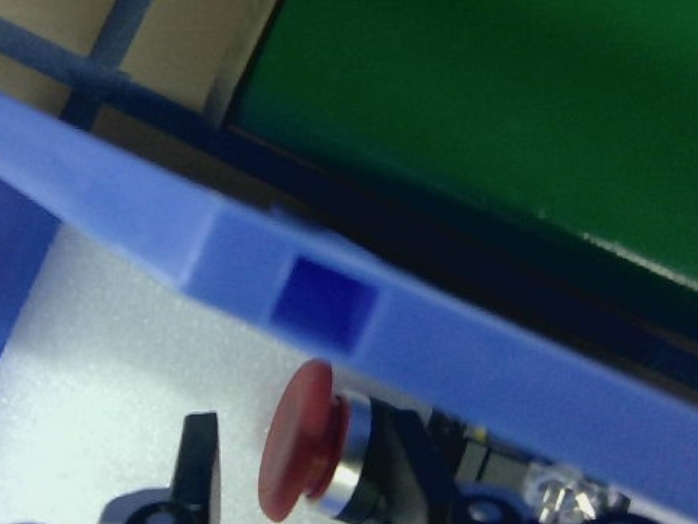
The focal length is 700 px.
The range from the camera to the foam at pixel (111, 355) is 7.5 inches.
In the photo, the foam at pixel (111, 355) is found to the left of the gripper.
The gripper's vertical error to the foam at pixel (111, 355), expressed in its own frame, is 0.5 inches up.
